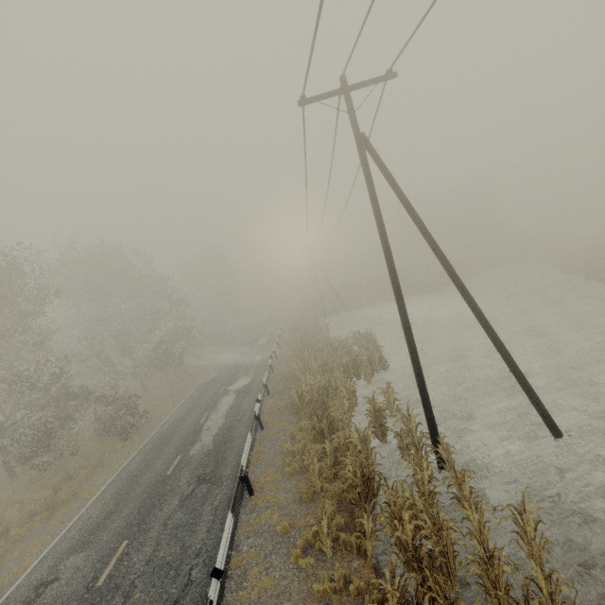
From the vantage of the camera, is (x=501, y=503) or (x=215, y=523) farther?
(x=215, y=523)

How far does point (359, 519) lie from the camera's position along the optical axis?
7617mm

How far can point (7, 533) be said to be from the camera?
13.6 m

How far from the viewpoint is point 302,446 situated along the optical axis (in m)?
12.6

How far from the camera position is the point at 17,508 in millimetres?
14664

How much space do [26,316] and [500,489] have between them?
24651 millimetres

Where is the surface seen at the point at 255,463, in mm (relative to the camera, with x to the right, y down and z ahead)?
(-1987, 6843, 12844)

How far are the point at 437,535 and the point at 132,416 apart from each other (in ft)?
71.3

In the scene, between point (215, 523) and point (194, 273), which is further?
point (194, 273)

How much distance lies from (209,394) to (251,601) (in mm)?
18377

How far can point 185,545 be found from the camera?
9180 millimetres

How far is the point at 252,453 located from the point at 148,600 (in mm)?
6332

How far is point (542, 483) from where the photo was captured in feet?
27.4

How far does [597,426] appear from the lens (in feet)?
32.2

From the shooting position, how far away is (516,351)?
17219 millimetres

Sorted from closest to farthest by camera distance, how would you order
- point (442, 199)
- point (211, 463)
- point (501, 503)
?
point (501, 503), point (211, 463), point (442, 199)

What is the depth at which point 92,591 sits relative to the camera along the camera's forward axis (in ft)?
27.8

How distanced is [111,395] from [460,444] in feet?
70.1

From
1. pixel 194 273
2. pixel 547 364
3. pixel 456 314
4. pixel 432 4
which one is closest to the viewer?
pixel 432 4

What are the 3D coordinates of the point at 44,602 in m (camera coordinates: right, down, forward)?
(-7.33, 8.54, 8.61)

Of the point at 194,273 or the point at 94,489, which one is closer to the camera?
the point at 94,489
